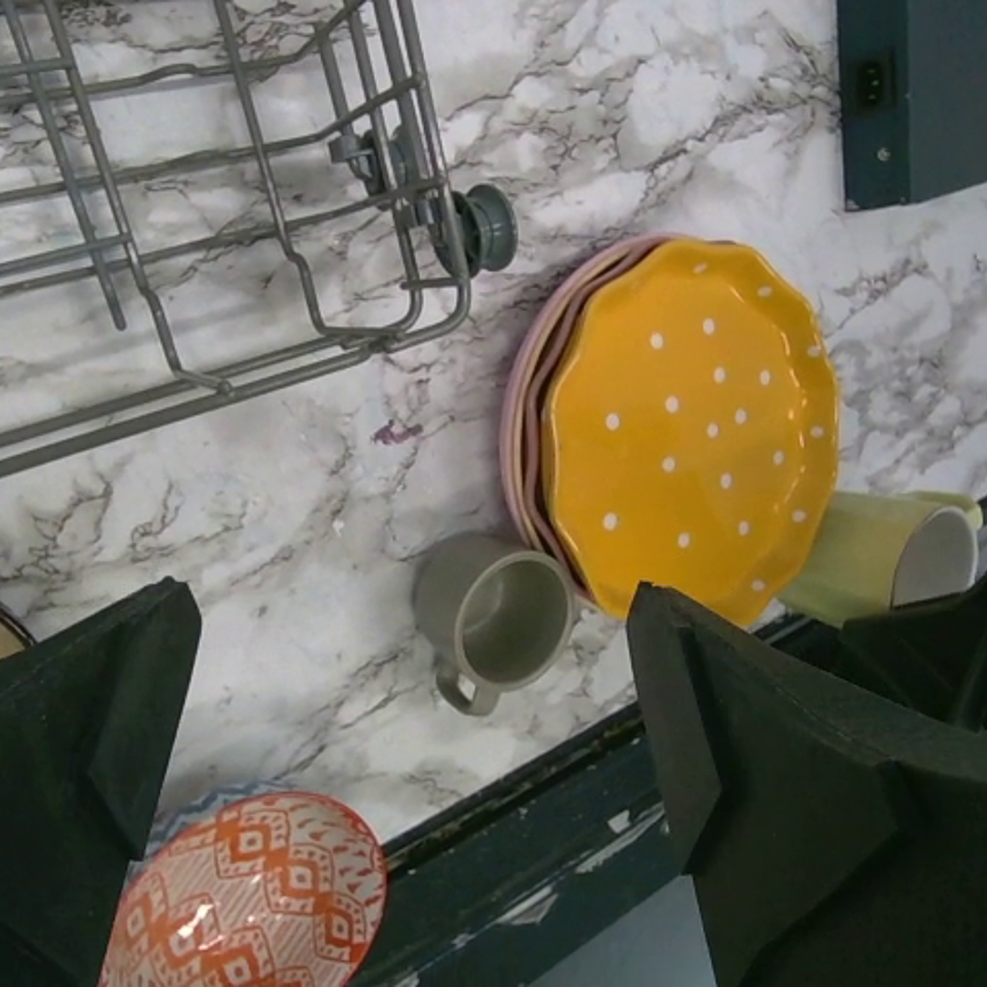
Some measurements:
If someone wants the gripper to back off from the yellow-green mug, which way, right or left, should they move it in the camera's view?
Left
Going by the picture, should the orange plate at x=689, y=426 be shifted left or right to make it more off-centre?
Right
Nudging the yellow-green mug so it sits nearer the image's vertical centre line means moving it which way, right or left?
Left
Measured horizontally, which side edge of the photo is a shorter distance from the orange plate at x=689, y=426: right or left?
Right
